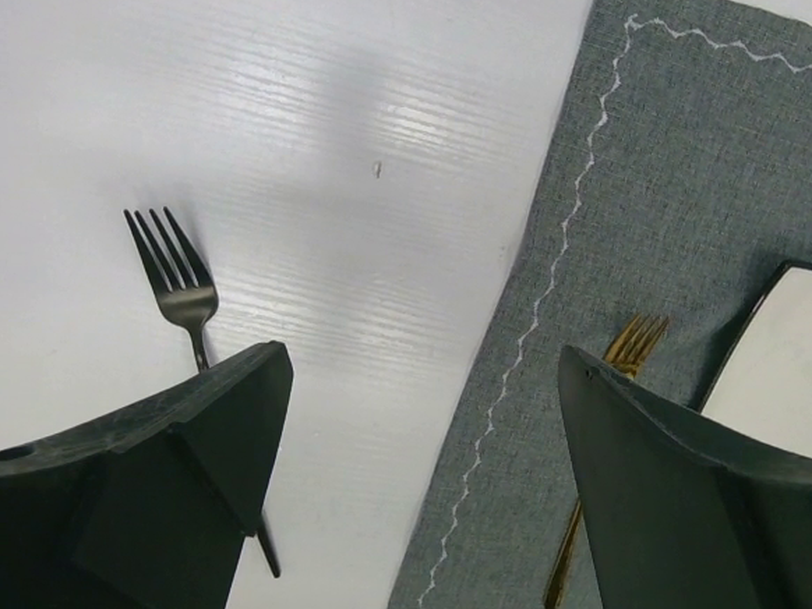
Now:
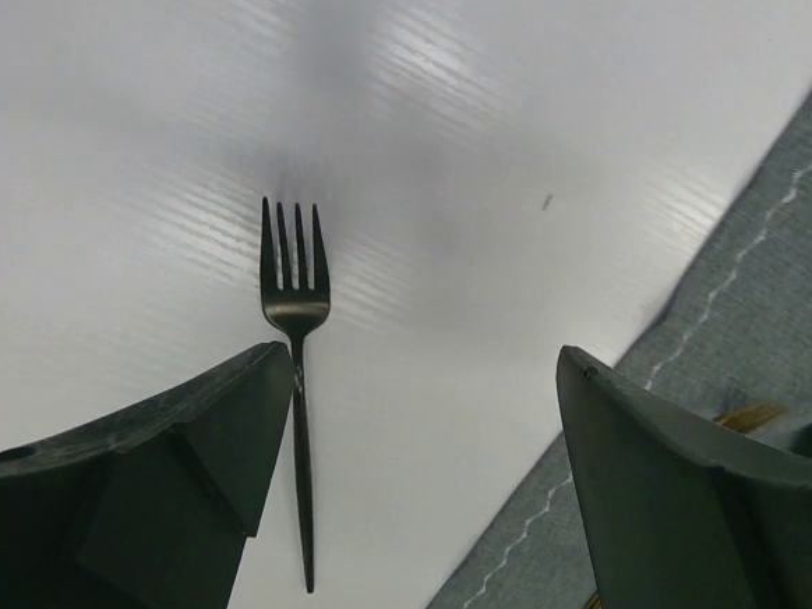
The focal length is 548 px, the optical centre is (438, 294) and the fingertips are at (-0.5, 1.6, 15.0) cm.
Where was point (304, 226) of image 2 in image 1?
[167, 229]
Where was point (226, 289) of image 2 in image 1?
[123, 297]
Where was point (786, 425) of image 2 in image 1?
[685, 337]
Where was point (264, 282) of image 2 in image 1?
[154, 286]
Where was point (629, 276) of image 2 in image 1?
[479, 223]
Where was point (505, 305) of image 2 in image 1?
[375, 271]
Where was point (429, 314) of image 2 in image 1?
[306, 289]
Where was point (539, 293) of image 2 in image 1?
[401, 253]
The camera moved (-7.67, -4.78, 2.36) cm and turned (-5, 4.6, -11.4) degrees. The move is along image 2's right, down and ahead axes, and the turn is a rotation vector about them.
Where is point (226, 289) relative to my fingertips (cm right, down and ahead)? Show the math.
Same point in image 1: (123, 297)
Lens distortion: small
Without the rotation = (123, 297) rotated by (5, -4.6, 11.4) degrees = (70, 177)
Parallax in x = 70 − 226 = -156 px
Pixels from centre = 70 − 438 = -368 px
Depth = (focal length × move right − pixels from centre × move ahead) / parallax = (548 × (-7.67) − (-368) × 2.36) / (-156) = (-4203.16 − (-868.48)) / (-156) = -3334.68 / (-156) = 21.4 cm
Right of the camera = (x − centre x) × depth / focal length = (226 − 438) × 21.4 / 548 = -8.3 cm
Down from the camera = (y − centre y) × depth / focal length = (289 − 294) × 21.4 / 548 = -0.2 cm
Offset = (right, down, depth) − fingertips = (-8.3, -0.2, 21.4) − (-0.5, 1.6, 15.0) = (-7.8, -1.8, 6.4) cm
Is that point where the fingertips would close? no
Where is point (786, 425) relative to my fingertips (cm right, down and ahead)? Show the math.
Same point in image 1: (685, 337)
Lens distortion: small
Without the rotation = (685, 337) rotated by (5, -4.6, 11.4) degrees = (625, 331)
Parallax in x = 625 − 786 = -161 px
Pixels from centre = 625 − 438 = 187 px
Depth = (focal length × move right − pixels from centre × move ahead) / parallax = (548 × (-7.67) − 187 × 2.36) / (-161) = (-4203.16 − 441.32) / (-161) = -4644.48 / (-161) = 28.8 cm
Right of the camera ≈ 18.5 cm
Down from the camera ≈ 7.0 cm
Offset = (right, down, depth) − fingertips = (18.5, 7.0, 28.8) − (-0.5, 1.6, 15.0) = (19.0, 5.4, 13.8) cm
Is that point where the fingertips would close? no
